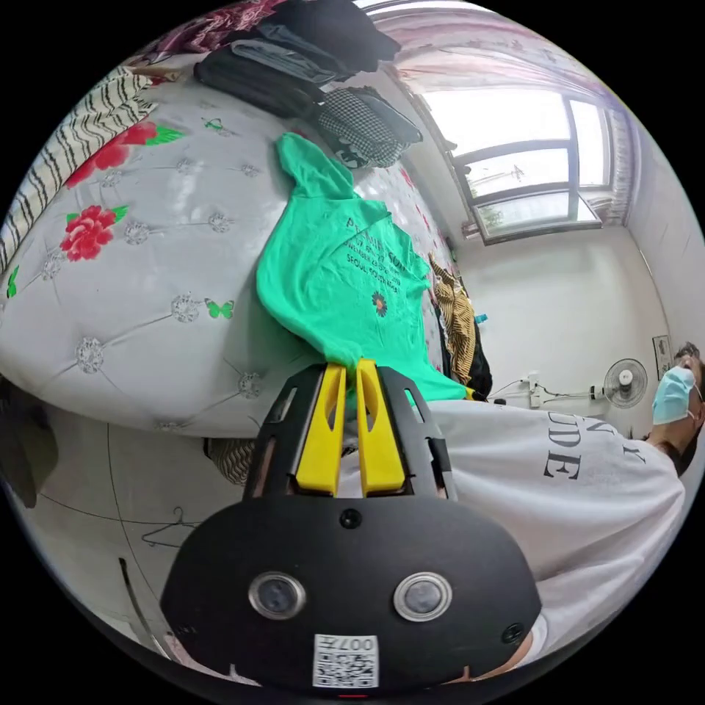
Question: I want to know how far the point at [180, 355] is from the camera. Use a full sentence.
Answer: The distance between the lens and the point at [180, 355] is 17 cm.

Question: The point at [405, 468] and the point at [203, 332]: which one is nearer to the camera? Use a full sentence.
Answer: Looking at the point at [405, 468] and the point at [203, 332], what sits nearer the lens is the point at [405, 468].

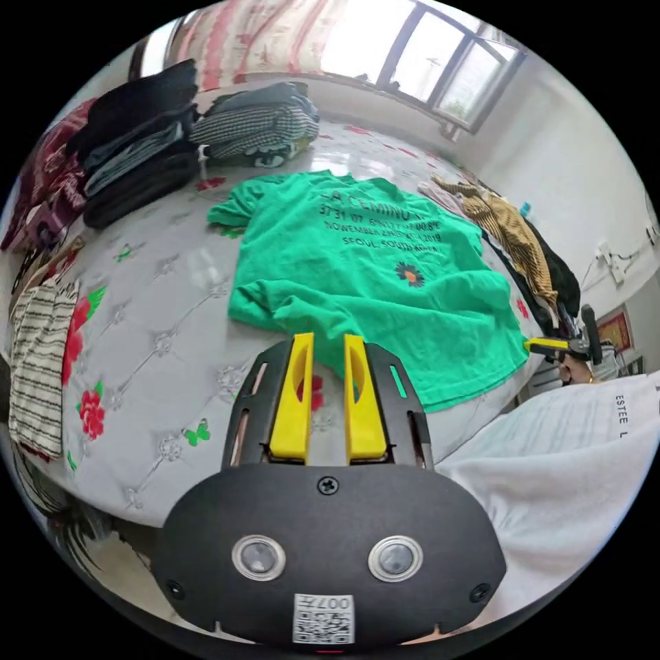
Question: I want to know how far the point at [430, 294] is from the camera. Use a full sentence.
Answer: The distance between the lens and the point at [430, 294] is 31 cm.

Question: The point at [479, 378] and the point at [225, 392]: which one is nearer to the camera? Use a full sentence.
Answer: Looking at the point at [479, 378] and the point at [225, 392], what sits nearer the lens is the point at [225, 392].

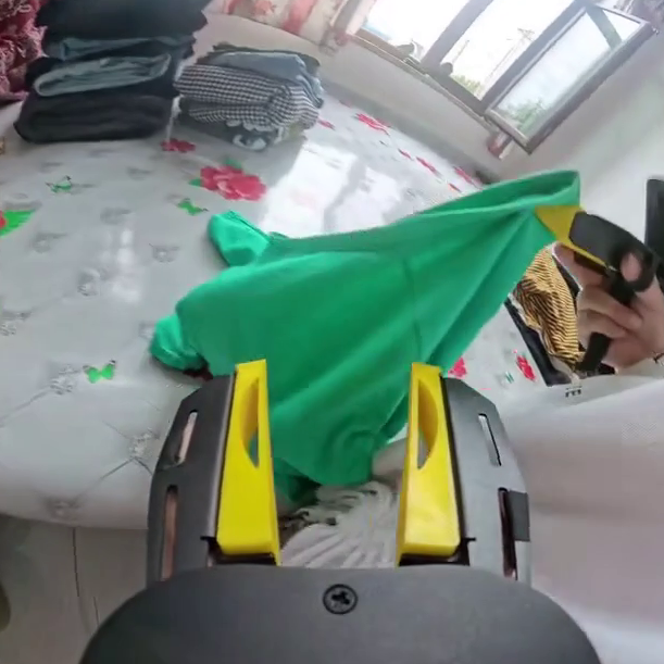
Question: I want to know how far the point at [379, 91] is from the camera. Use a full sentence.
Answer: The distance between the lens and the point at [379, 91] is 155 cm.

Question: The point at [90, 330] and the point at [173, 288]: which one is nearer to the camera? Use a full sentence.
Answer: Looking at the point at [90, 330] and the point at [173, 288], what sits nearer the lens is the point at [90, 330].

